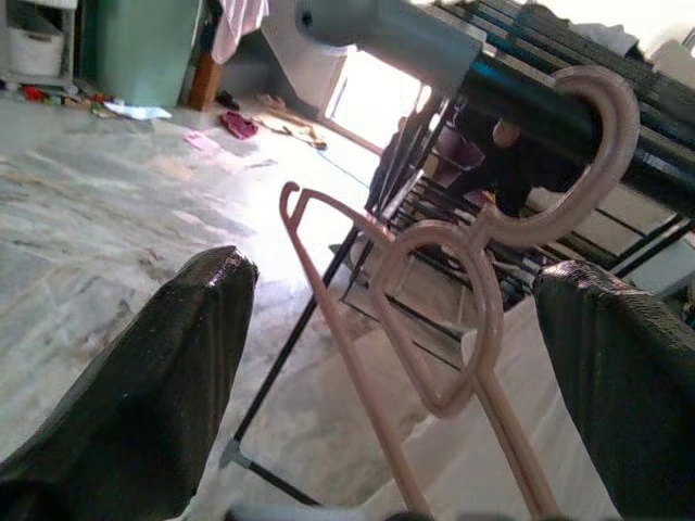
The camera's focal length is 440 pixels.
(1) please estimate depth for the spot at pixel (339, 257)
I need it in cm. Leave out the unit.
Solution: 78.8
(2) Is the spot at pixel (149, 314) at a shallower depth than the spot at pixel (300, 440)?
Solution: Yes
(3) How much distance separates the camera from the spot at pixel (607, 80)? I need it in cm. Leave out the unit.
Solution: 15.0
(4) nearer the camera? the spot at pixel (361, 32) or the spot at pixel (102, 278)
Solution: spot at pixel (361, 32)
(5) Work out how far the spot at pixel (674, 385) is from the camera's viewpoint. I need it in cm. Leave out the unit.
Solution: 6.2
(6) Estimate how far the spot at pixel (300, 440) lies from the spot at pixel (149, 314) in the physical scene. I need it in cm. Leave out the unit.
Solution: 98.8
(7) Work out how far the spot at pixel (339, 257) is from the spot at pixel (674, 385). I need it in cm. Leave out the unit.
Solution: 72.9
